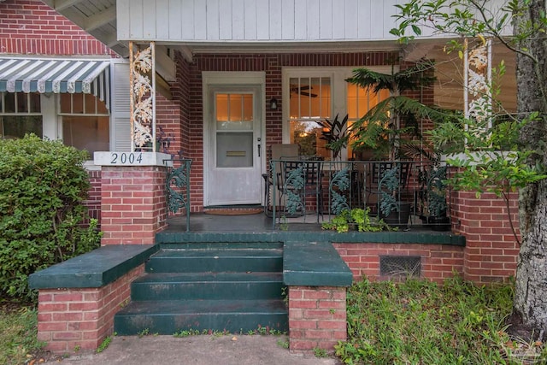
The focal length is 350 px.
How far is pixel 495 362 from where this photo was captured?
229 centimetres

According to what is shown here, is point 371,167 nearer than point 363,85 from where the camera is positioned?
No

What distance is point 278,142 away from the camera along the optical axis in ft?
20.2

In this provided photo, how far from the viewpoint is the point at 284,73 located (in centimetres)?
616

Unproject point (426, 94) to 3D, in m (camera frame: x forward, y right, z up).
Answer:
(5.98, 2.58, 1.49)

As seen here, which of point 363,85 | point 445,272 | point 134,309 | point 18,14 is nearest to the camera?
point 134,309

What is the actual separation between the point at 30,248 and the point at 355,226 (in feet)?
10.8

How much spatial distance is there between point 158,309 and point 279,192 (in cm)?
297

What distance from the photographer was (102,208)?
367 centimetres

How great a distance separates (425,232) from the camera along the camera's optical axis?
3.77 metres

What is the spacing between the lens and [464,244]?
358 cm

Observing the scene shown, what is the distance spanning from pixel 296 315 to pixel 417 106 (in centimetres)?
278

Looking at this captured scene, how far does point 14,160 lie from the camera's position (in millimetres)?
3336

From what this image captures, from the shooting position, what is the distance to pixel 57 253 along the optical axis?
3670 millimetres

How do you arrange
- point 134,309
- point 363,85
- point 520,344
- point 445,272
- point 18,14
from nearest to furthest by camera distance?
1. point 520,344
2. point 134,309
3. point 445,272
4. point 363,85
5. point 18,14

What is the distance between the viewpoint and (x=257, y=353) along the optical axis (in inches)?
103

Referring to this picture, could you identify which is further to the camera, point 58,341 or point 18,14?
point 18,14

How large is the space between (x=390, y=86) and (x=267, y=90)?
7.48ft

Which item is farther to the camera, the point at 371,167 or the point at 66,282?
the point at 371,167

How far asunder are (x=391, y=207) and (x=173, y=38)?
117 inches

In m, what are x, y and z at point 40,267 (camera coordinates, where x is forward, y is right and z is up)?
(3.51, -2.32, -0.84)

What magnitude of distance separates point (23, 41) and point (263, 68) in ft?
12.2

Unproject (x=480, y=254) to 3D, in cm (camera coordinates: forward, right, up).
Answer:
(349, 205, -71)
